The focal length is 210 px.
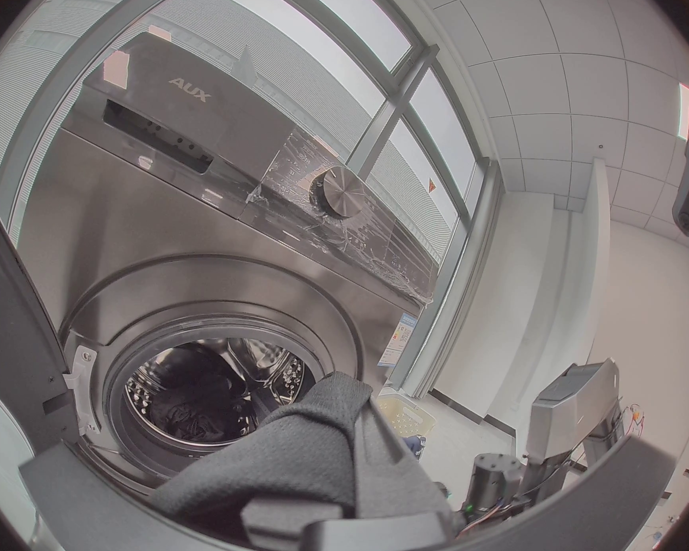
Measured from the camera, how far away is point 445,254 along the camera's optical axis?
2.10 meters

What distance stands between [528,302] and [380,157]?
6.989ft

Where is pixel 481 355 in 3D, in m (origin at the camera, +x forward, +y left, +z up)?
(1.914, -1.511, -0.869)

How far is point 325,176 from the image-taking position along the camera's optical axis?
7.90 inches

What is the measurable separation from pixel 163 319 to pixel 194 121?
18.3 centimetres

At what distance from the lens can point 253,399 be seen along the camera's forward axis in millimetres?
498

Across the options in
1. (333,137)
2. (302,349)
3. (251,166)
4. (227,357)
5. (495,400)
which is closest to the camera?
(251,166)

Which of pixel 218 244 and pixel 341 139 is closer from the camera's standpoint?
pixel 218 244

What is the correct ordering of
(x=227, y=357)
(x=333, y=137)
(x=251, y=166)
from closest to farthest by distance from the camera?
(x=251, y=166) < (x=227, y=357) < (x=333, y=137)

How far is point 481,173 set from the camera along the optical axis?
6.833 ft

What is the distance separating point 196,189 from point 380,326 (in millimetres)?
308

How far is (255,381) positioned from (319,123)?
1.24 meters

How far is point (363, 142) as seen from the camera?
1.08m

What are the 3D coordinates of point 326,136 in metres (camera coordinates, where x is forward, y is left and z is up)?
(1.026, 0.099, 0.783)

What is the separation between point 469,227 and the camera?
204.1 centimetres

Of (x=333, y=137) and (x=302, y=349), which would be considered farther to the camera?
(x=333, y=137)

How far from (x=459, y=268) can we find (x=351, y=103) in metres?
1.84

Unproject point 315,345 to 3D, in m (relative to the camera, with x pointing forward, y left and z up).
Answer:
(0.275, 0.040, -0.097)

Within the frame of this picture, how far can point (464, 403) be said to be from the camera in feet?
6.05

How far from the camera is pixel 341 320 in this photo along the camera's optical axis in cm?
29.1

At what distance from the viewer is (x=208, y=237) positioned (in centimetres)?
16.2

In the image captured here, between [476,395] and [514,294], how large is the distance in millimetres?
1187

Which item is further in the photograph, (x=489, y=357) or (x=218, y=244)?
(x=489, y=357)
